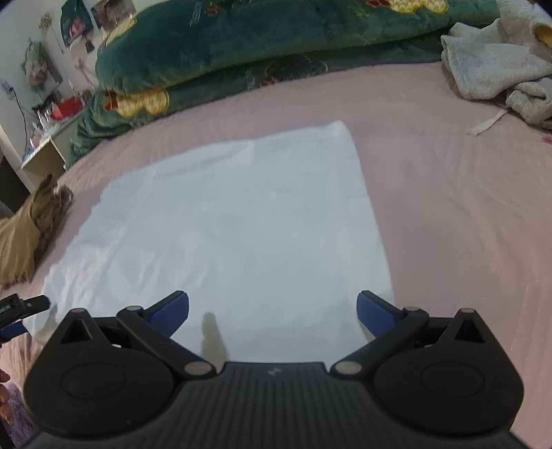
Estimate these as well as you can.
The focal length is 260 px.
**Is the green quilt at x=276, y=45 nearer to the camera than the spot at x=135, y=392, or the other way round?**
That would be the spot at x=135, y=392.

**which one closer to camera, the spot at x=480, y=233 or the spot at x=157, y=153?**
The spot at x=480, y=233, by the look of it.

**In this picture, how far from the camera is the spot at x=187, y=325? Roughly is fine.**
I'd say 7 in.

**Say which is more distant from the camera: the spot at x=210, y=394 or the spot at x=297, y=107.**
The farther one is the spot at x=297, y=107.

